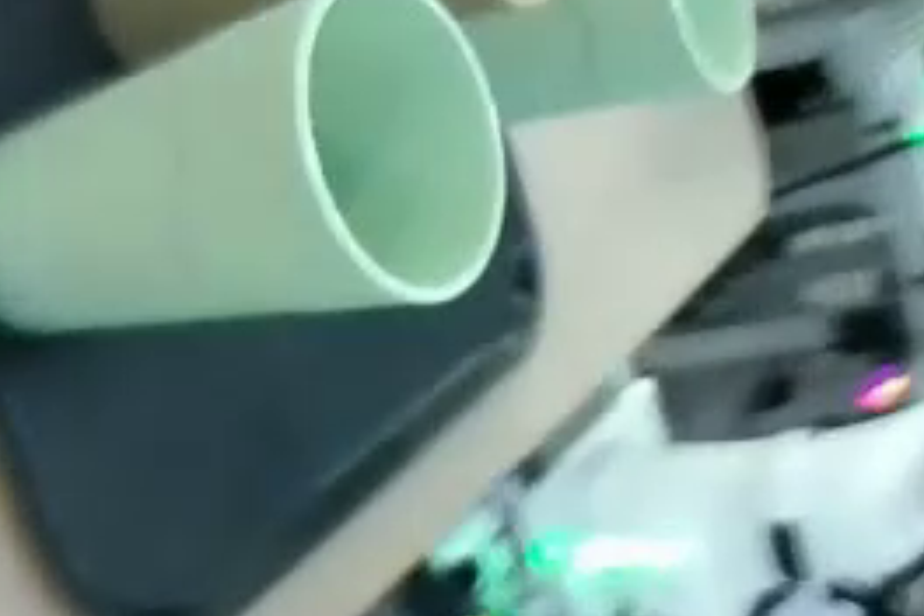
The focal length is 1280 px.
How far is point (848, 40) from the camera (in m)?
2.360
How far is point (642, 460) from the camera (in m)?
0.960
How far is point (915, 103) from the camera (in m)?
2.447
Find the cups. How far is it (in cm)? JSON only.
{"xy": [250, 173], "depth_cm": 29.3}
